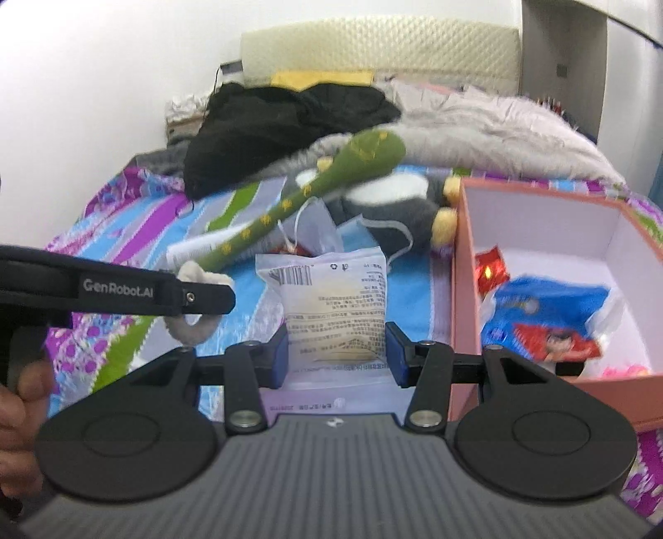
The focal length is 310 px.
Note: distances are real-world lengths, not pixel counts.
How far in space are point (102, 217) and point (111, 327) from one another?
0.502 m

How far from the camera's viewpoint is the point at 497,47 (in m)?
1.406

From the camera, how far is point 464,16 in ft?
4.487

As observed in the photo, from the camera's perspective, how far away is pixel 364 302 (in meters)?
0.144

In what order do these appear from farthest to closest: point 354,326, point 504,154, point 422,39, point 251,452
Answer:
point 422,39 → point 504,154 → point 354,326 → point 251,452

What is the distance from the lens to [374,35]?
5.004ft

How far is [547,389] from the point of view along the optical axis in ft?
0.187

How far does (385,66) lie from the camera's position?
1.623 m

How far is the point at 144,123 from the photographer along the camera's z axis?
1.459 m

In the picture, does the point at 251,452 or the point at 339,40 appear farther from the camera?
the point at 339,40

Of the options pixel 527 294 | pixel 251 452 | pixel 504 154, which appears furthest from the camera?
pixel 504 154

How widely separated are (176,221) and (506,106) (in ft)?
4.031

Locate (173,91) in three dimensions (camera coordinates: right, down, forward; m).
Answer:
(-1.073, -1.084, 1.598)

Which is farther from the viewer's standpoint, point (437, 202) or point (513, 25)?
point (513, 25)

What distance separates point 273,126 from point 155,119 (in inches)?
56.38

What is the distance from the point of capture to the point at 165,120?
1.627 meters

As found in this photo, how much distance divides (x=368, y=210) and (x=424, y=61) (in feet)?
5.469

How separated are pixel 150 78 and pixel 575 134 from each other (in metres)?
2.220

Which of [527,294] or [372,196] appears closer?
[527,294]

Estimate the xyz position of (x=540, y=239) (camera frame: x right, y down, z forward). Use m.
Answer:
(0.337, -0.027, 0.430)

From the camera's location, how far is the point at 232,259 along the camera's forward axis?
1.456ft

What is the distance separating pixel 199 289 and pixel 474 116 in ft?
3.436

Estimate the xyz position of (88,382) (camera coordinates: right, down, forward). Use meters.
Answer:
(-0.329, 0.167, 0.282)
